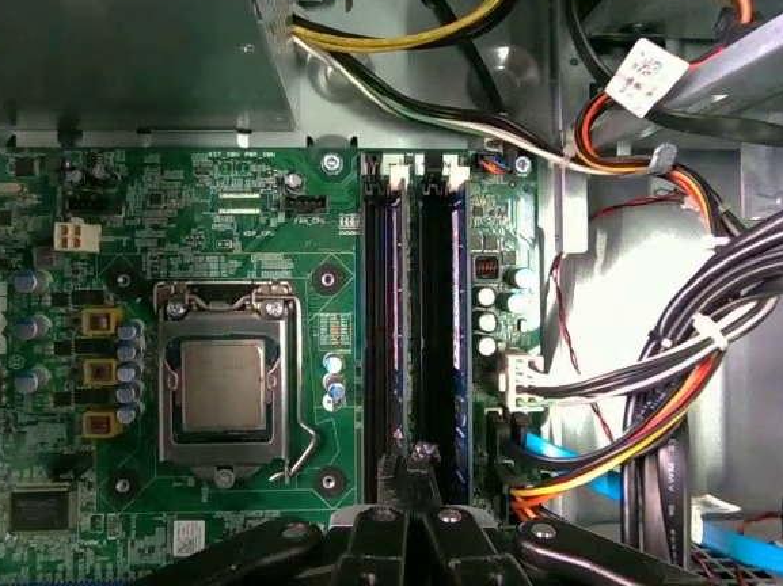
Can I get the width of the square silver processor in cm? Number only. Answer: 3.0
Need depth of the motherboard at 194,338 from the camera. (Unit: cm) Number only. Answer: 19.4
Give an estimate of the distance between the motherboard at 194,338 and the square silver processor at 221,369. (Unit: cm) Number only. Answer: 1.5
